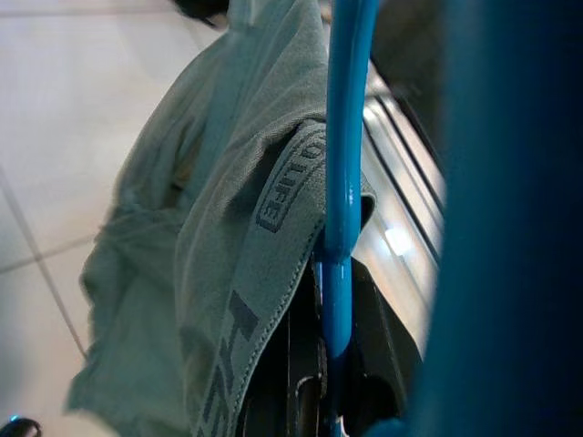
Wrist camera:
Relative to the camera, the spot at [307, 249] sits at a depth of 7.5 centimeters.
The 3D distance between the spot at [123, 63] and the spot at [345, 205] comes to 94.0 centimeters.
The range from the camera to the spot at [123, 63] is 84.8 centimeters.
Looking through the camera, the spot at [147, 51] is about 88.3 centimeters away.
The Euclidean distance from the spot at [145, 36] to the spot at [152, 37] measures 1.7 centimeters.
From the camera's viewpoint, the closer of the spot at [345, 205] and the spot at [145, 36] is the spot at [345, 205].
The actual distance between the spot at [307, 249] and the spot at [147, 51] is close to 96.2 centimeters.
Of the spot at [53, 319] and the spot at [152, 37], the one sitting further away is the spot at [152, 37].
